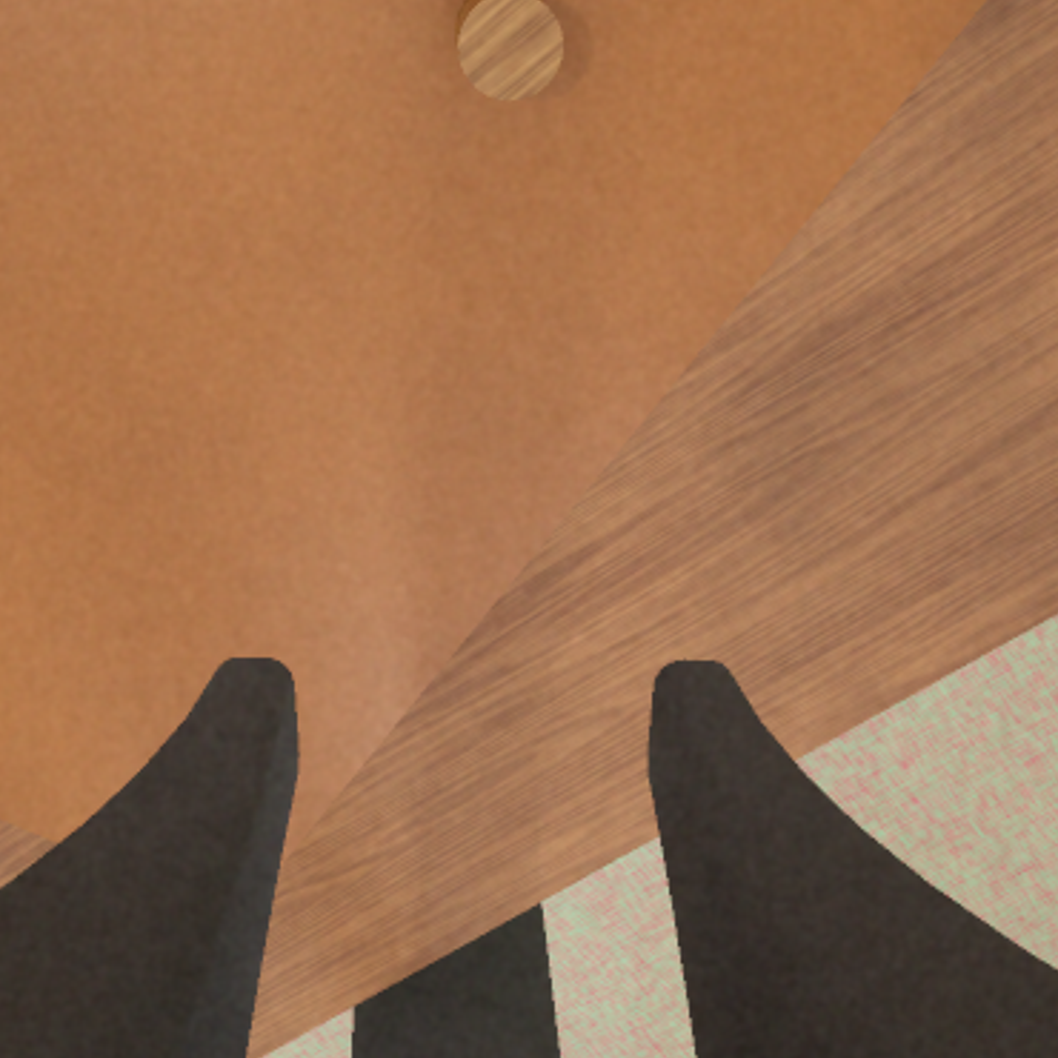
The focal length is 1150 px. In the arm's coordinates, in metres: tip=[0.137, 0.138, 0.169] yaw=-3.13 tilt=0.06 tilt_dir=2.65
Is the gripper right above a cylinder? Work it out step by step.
Cylinder: at (507, 41)
Spot straight below the gripper: (432, 125)
Error right in the image ≈ 0.017 m
Error up in the image ≈ 0.025 m
Image right, in the arm's axes = (cos(yaw), sin(yaw)) = (cos(-3.13), sin(-3.13)) = (-1.000, -0.012)
Image up, in the arm's axes = (-sin(yaw), cos(yaw)) = (0.012, -1.000)
Move = error right × image right + error up × image up = 0.017 × (-1.000, -0.012) + 0.025 × (0.012, -1.000) = (-0.017, -0.025) m
Goal = tip + move = (0.137, 0.138) + (-0.017, -0.025) = (0.120, 0.113) m
Length of the move = √((-0.017)² + (-0.025)²) = 0.030 m
Lined up (within 0.02 m)? 0.030 ≥ 0.02, so no
